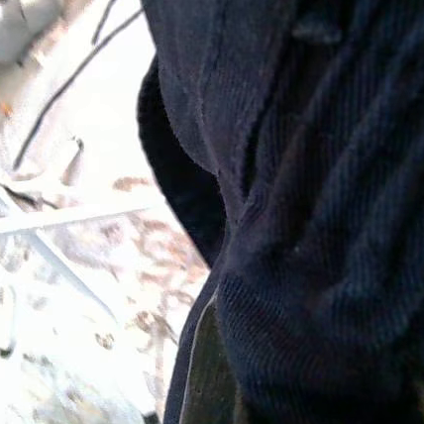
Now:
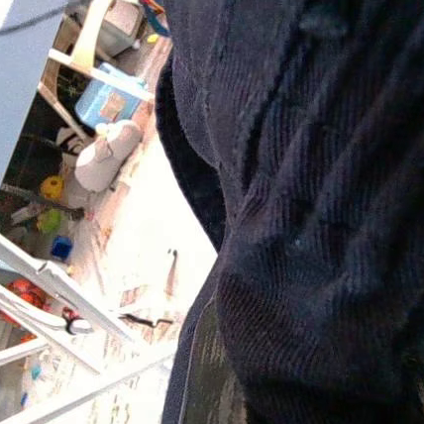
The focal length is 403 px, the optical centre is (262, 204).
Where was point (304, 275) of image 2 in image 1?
moved
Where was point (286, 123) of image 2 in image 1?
moved
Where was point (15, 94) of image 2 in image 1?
out of view
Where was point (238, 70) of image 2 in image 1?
moved
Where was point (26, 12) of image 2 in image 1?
out of view
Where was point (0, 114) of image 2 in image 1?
out of view
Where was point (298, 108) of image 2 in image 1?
moved
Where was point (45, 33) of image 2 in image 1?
out of view
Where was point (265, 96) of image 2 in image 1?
moved
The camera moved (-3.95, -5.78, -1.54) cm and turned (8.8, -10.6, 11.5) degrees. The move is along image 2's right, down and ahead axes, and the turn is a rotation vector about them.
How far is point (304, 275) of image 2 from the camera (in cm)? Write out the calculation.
Same point in image 1: it moved, so can't triangulate
Depth ≈ 5.5 cm
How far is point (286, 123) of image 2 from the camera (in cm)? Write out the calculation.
Same point in image 1: it moved, so can't triangulate
Depth ≈ 5.5 cm
